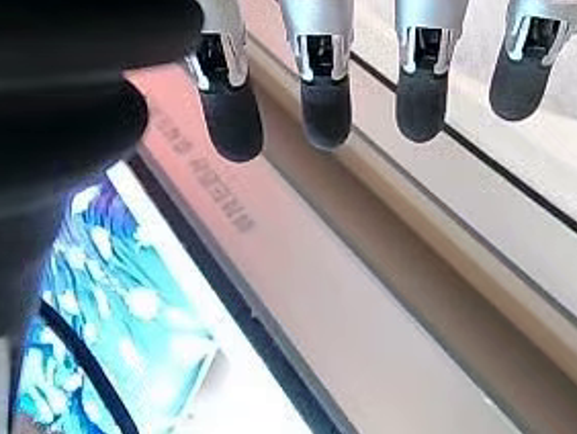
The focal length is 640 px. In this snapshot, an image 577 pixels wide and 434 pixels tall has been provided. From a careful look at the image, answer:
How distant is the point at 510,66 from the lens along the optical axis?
0.168 m

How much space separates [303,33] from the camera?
0.575 ft

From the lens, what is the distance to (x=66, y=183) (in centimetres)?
6.4

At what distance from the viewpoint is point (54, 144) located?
6.3 centimetres

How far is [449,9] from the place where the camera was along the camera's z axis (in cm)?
15.8

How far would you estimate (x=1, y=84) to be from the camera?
2.31 inches
